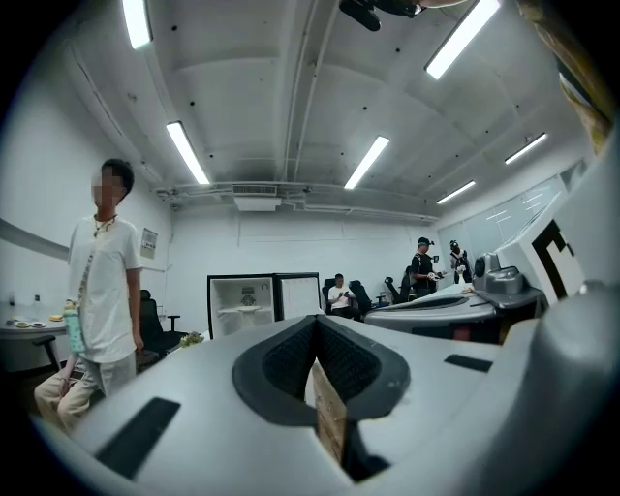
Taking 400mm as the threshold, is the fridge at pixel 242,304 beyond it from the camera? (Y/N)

Y.

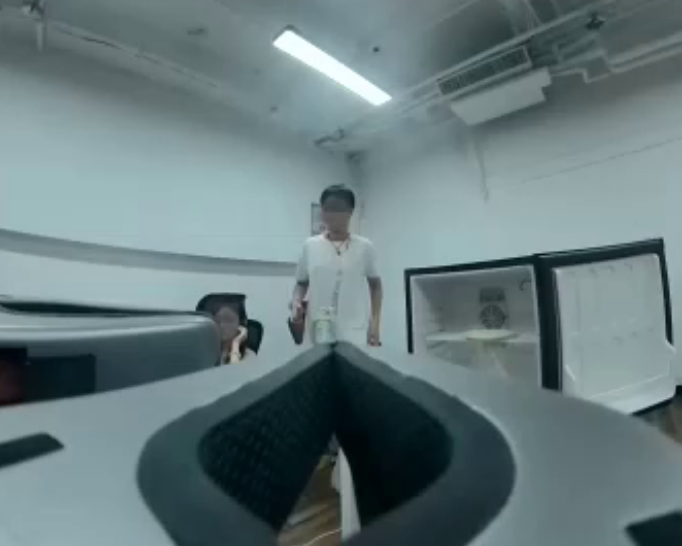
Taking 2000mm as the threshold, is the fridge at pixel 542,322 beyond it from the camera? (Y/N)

N.

